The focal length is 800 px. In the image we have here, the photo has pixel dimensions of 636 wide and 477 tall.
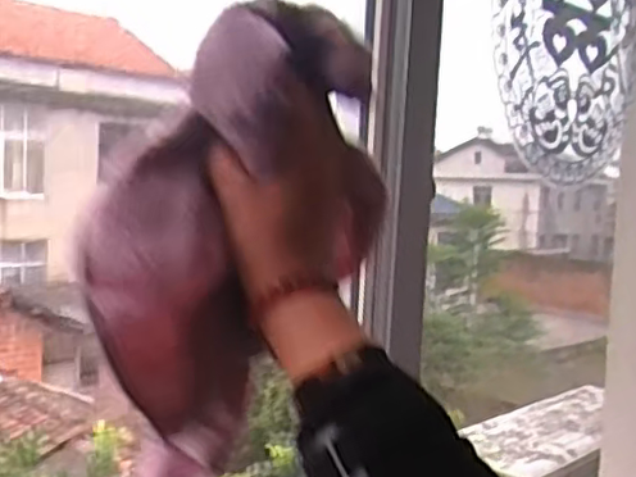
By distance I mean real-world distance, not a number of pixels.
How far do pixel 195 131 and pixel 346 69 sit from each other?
94mm

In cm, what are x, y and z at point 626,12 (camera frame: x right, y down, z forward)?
(33.2, -24.4, 86.3)

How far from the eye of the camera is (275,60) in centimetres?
41.1

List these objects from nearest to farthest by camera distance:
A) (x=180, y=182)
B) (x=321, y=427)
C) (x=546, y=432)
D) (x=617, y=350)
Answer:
1. (x=321, y=427)
2. (x=180, y=182)
3. (x=617, y=350)
4. (x=546, y=432)

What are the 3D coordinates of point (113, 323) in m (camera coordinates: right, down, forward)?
(-0.095, 0.040, 0.377)

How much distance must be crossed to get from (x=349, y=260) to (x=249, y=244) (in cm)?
11.3

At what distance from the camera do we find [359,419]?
0.377 metres

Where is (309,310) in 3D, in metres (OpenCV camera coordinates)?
(-0.004, 0.037, 0.411)

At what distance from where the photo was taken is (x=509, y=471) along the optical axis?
1.496 meters

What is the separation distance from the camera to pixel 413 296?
589 millimetres

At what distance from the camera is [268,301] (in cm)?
42.0

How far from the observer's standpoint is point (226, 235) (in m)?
0.434

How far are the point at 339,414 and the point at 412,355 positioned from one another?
228mm

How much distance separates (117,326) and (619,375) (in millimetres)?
914

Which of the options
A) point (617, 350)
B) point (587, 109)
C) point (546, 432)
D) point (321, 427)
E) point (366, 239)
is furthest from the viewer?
point (546, 432)

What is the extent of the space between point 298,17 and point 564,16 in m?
0.426

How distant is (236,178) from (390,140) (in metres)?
0.169

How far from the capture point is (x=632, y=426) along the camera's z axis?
3.545 feet

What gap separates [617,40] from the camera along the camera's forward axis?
85.1 cm

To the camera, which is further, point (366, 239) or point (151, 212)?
point (366, 239)

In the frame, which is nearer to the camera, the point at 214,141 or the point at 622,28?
the point at 214,141

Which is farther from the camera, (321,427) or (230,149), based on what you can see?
(230,149)

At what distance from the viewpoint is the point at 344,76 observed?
18.11 inches
